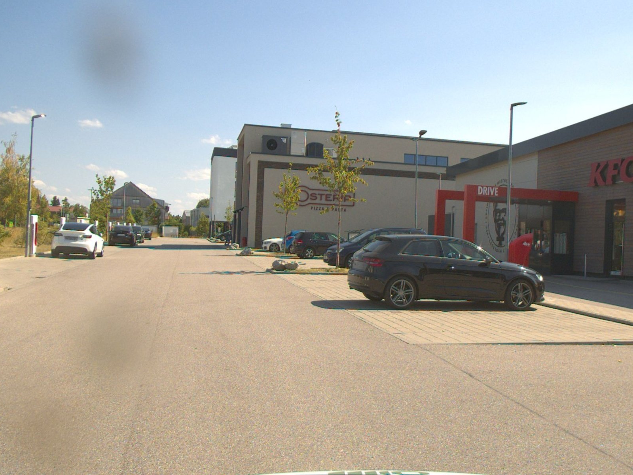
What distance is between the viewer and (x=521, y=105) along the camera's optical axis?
22496 mm

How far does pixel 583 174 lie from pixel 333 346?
21.8 m

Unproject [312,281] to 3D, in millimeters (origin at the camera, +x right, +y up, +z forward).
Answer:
(-108, -1263, 19428)

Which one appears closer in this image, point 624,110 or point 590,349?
point 590,349

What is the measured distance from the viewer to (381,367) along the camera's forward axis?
7.06 metres

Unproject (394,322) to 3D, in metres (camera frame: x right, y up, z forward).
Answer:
(1.29, -1.34, 10.58)

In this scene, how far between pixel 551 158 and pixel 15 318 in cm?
2387

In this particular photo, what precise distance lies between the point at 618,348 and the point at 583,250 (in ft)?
63.3

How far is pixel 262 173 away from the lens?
48.7 meters

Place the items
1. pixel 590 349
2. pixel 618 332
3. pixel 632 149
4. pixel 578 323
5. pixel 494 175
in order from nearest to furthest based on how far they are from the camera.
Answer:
pixel 590 349 → pixel 618 332 → pixel 578 323 → pixel 632 149 → pixel 494 175

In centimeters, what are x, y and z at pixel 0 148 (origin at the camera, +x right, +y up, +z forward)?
(-3331, 898, 6903)

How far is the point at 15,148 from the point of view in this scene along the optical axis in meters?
69.9

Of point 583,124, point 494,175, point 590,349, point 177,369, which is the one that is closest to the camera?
point 177,369

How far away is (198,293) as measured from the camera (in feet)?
50.6

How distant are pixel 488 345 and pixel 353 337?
1871mm

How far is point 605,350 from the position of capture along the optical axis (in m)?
8.51

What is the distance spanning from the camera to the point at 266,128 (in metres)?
52.2

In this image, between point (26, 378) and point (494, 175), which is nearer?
point (26, 378)

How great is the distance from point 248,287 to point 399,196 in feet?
115

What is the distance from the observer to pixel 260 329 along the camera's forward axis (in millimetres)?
9768

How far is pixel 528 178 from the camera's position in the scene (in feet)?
103

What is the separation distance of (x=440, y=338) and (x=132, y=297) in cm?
793

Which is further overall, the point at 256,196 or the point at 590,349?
the point at 256,196
